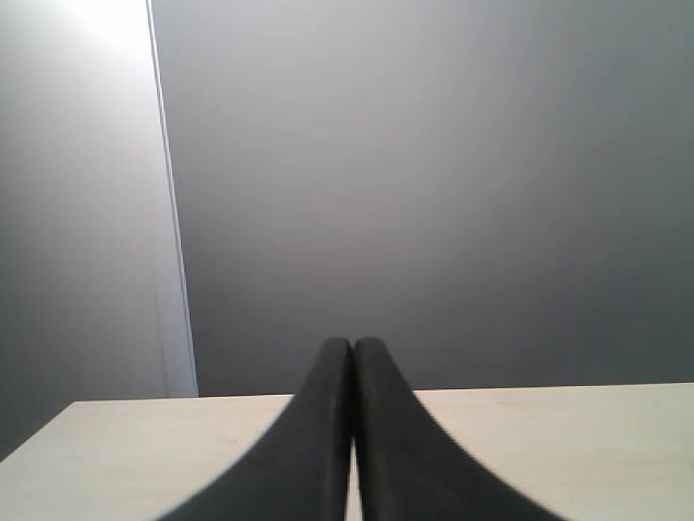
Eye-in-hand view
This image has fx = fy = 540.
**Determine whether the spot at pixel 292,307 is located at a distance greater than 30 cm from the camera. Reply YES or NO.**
YES.

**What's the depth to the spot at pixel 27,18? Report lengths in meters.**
0.644 m.

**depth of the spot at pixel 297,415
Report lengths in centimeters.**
8.7 cm.

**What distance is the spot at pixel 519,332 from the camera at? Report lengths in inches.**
28.6 in.

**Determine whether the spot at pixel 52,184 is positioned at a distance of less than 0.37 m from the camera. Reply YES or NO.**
NO.

